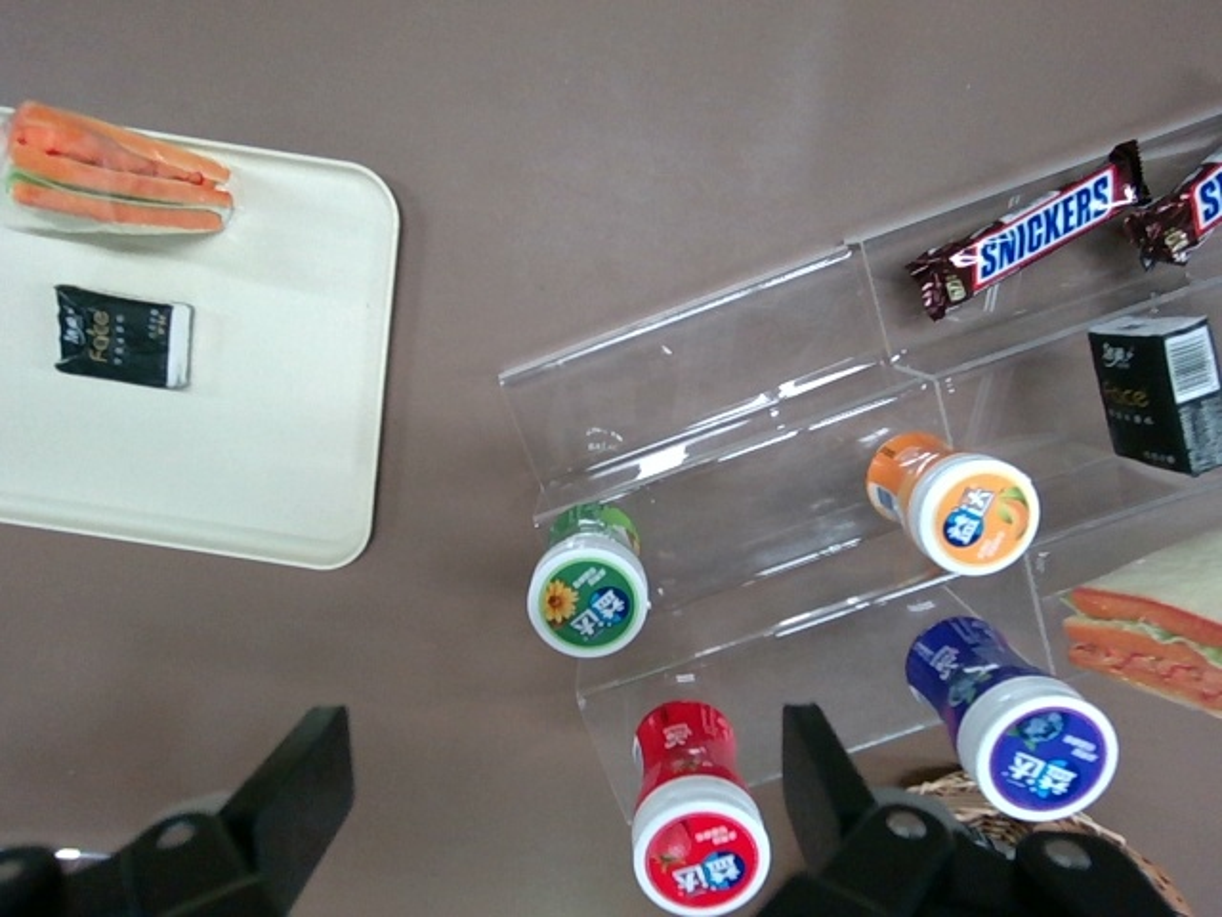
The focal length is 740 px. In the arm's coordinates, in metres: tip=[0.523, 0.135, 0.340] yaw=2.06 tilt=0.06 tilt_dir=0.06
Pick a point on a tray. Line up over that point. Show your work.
Tray: pixel (249, 463)
Spot straight below the gripper: (619, 446)
Error right in the image ≈ -0.253 m
Error up in the image ≈ -0.007 m
Image right, in the arm's axes = (cos(yaw), sin(yaw)) = (cos(2.06), sin(2.06)) = (-0.470, 0.883)
Image up, in the arm's axes = (-sin(yaw), cos(yaw)) = (-0.883, -0.470)
Move = error right × image right + error up × image up = -0.253 × (-0.470, 0.883) + (-0.007) × (-0.883, -0.470) = (0.125, -0.220) m
Target = tip + move = (0.523, 0.135) + (0.125, -0.220) = (0.648, -0.085) m
Distance to move = √(0.125² + (-0.220)²) = 0.253 m
Lined up to begin with (within 0.02 m)? 0.253 ≥ 0.02, so no
